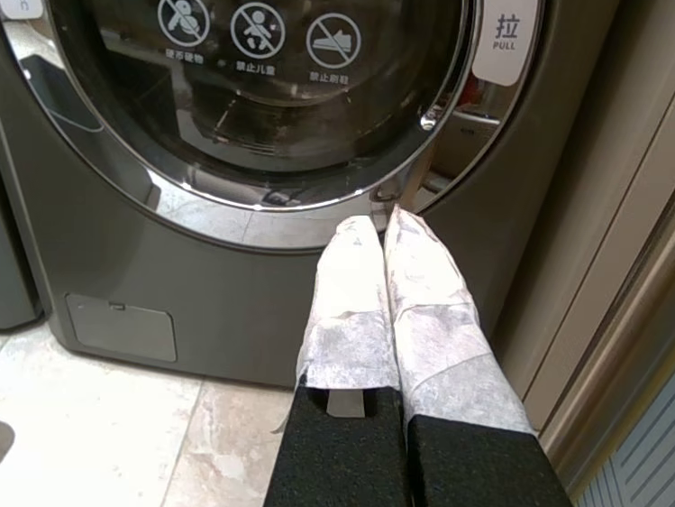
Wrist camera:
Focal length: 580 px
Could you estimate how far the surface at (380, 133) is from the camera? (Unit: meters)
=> 0.643
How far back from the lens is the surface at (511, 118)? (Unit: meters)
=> 0.620
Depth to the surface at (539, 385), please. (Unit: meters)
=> 0.822
